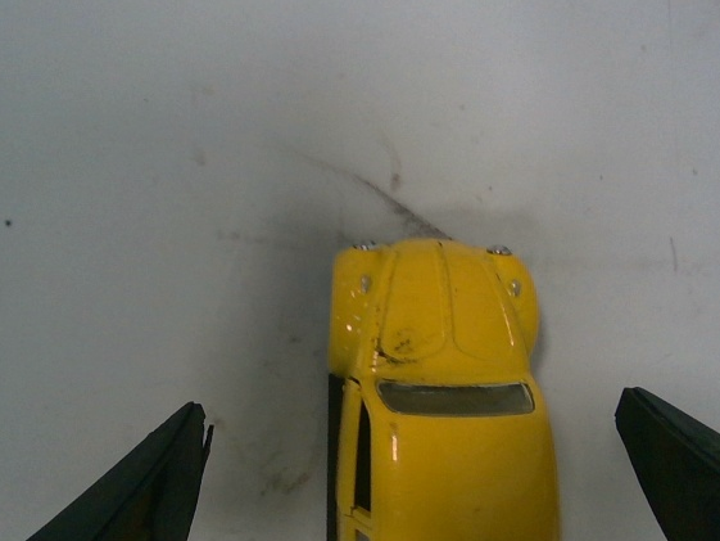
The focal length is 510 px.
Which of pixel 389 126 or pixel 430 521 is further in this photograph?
pixel 389 126

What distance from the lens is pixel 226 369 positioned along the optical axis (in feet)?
0.40

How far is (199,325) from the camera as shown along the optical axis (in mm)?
122

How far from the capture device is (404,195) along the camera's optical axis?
0.477 ft

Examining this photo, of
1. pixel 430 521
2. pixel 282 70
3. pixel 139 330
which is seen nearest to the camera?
pixel 430 521

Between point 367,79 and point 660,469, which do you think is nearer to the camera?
point 660,469

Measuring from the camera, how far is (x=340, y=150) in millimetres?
145

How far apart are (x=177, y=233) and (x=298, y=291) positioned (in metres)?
0.03

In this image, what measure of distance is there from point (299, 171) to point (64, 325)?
0.07m

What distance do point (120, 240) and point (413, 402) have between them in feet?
0.27

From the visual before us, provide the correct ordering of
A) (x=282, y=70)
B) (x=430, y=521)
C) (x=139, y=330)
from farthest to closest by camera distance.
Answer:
1. (x=282, y=70)
2. (x=139, y=330)
3. (x=430, y=521)

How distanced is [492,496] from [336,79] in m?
0.12

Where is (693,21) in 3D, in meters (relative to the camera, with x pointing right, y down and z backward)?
(0.117, -0.087, -0.183)

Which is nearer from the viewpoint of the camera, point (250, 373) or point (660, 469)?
point (660, 469)

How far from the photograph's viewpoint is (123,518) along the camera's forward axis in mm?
66

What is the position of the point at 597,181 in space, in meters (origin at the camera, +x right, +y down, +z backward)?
(0.073, -0.027, -0.159)

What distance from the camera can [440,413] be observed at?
0.09 meters

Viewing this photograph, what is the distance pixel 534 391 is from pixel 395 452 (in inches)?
1.26

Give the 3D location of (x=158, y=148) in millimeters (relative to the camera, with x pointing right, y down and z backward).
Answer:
(-52, -32, -132)

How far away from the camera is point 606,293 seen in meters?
0.15

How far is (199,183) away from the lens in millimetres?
132

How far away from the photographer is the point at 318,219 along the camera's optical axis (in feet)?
0.45

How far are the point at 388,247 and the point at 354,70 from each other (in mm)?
70
